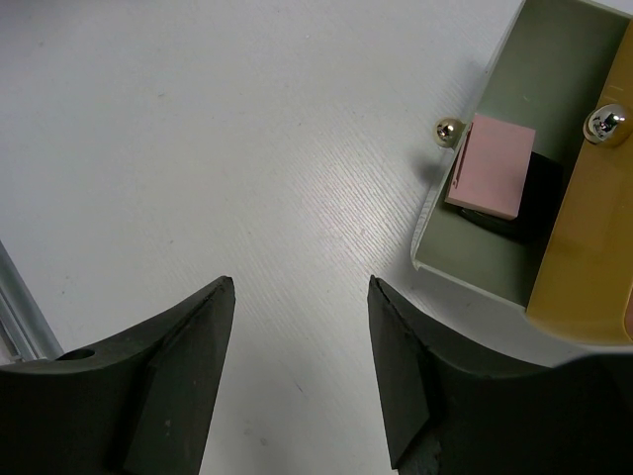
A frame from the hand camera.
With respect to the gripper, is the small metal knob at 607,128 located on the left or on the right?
right
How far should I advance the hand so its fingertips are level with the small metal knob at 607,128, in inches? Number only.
3.7
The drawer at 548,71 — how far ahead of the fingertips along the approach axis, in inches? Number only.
7.8
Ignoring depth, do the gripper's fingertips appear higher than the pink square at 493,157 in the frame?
no
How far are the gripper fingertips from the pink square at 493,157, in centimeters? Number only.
21.4
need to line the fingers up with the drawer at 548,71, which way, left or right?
right
